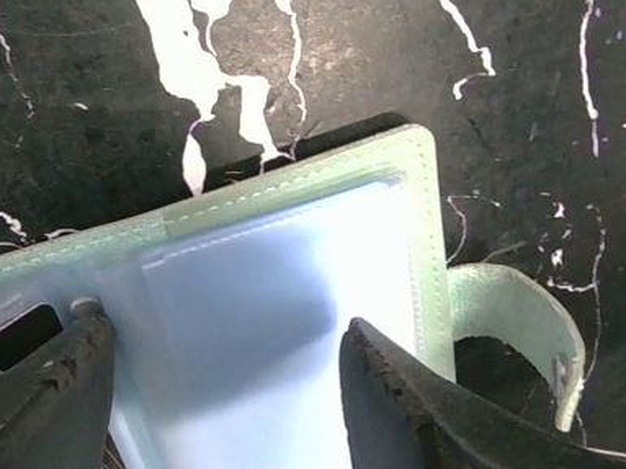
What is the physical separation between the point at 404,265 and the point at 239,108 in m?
0.05

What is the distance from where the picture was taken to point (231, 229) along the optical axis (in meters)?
0.14

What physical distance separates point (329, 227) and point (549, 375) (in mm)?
61

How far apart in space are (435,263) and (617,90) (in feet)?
0.19

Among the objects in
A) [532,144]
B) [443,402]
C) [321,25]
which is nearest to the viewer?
[443,402]

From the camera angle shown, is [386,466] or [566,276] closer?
[386,466]

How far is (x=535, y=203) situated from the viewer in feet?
0.58

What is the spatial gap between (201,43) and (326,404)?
3.48 inches

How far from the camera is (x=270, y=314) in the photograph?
15.4 cm

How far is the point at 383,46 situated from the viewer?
145 millimetres

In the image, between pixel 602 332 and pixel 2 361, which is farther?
pixel 602 332

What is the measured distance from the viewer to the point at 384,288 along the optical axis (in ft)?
0.53

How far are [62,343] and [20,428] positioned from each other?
1.43 inches

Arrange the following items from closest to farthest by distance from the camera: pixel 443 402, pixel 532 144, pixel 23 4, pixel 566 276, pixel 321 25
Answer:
pixel 443 402
pixel 23 4
pixel 321 25
pixel 532 144
pixel 566 276

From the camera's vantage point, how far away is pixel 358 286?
0.16m

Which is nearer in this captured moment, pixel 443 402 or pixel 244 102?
pixel 443 402

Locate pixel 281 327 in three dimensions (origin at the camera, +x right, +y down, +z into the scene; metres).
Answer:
(-0.007, 0.021, 0.156)

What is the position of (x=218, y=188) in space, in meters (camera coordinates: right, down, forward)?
(-0.020, -0.009, 0.145)

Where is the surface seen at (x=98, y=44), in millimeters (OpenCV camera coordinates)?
(-39, -34, 124)

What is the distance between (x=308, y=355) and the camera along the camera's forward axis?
16.1cm

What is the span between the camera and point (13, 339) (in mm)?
133

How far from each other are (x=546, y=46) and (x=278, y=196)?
0.222 ft

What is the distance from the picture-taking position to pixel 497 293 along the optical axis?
17.8 centimetres
